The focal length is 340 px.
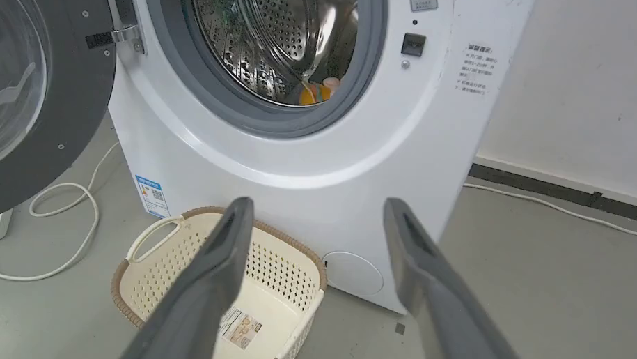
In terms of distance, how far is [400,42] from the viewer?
1.237 feet

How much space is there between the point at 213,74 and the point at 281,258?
340mm

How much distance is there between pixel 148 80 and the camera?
1.832ft

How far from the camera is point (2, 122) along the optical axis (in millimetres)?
368

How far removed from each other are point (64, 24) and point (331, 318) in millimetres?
619

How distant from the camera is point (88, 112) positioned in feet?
1.619

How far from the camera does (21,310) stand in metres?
0.601

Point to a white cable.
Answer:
(98, 217)

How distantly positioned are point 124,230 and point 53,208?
226mm

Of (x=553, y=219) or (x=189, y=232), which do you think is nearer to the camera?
(x=189, y=232)

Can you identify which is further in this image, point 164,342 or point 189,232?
point 189,232

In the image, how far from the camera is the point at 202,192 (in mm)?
644

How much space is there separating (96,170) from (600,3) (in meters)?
1.266

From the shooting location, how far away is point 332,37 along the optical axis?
0.794 m

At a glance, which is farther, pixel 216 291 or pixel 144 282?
pixel 144 282

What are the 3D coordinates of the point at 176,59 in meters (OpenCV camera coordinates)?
(-0.216, -0.182, 0.513)

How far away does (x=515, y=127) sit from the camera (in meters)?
0.880

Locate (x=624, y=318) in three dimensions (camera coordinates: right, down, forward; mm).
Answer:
(609, 276, 658)
